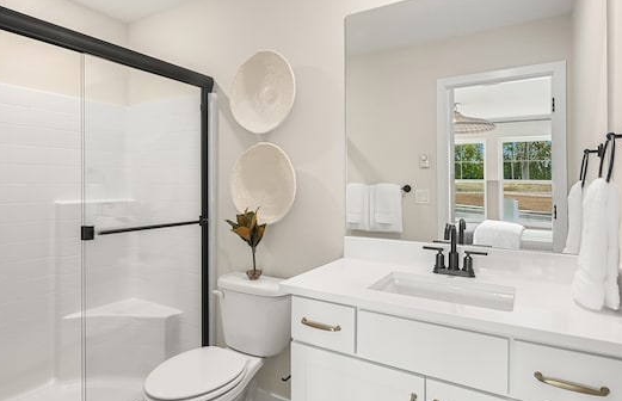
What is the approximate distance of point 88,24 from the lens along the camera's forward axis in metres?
2.56

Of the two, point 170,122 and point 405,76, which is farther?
point 170,122

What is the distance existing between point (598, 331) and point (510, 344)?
0.67 ft

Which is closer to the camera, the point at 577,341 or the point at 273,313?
the point at 577,341

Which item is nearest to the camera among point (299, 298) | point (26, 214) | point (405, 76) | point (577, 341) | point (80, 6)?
point (577, 341)

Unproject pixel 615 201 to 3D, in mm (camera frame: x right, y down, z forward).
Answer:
(838, 1, 1097)

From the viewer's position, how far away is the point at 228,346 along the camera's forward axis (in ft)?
6.50

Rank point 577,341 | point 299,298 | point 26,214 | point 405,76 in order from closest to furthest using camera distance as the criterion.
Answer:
point 577,341
point 299,298
point 405,76
point 26,214

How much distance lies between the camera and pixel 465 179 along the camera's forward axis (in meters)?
1.63

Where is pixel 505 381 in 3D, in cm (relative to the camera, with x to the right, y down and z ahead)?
(52, 48, 106)

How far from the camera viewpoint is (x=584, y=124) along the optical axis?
1.42 m

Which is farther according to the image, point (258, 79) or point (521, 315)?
point (258, 79)

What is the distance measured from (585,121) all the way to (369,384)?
120 centimetres

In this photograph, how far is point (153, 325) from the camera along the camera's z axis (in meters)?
2.12

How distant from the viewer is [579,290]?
120cm

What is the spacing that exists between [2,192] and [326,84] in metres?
1.83

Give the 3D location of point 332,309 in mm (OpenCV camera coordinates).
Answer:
(72, 380, 1342)

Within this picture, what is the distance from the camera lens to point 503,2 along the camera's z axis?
5.05 feet

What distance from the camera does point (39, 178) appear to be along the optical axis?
6.82 ft

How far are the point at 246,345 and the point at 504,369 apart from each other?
3.98 ft

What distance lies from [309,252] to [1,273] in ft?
5.47

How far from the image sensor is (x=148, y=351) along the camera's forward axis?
2.07m

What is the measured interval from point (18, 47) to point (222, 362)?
5.67 feet
